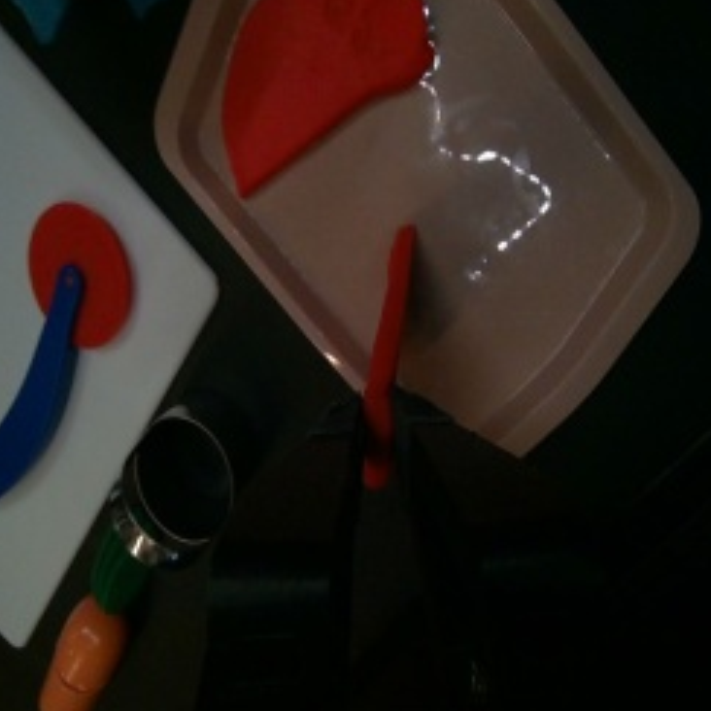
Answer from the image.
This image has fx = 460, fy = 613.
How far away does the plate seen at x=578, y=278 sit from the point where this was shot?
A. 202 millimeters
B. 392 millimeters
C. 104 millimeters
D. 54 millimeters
A
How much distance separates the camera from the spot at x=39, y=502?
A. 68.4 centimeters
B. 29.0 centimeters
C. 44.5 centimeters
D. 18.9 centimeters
B
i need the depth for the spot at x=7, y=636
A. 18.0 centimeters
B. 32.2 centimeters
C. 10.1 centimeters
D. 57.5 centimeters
B
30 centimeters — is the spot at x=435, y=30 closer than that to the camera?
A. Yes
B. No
A
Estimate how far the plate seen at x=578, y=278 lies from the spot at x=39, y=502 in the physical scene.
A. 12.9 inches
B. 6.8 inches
A
